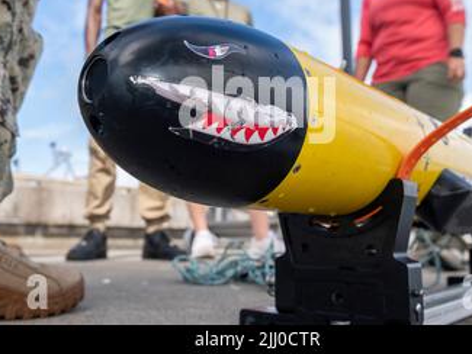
depth reading for the man in green t-shirt ... 3.86m.
farther from camera (the sneaker near (160,247) vs the blue rope coil near (228,267)) ... The sneaker.
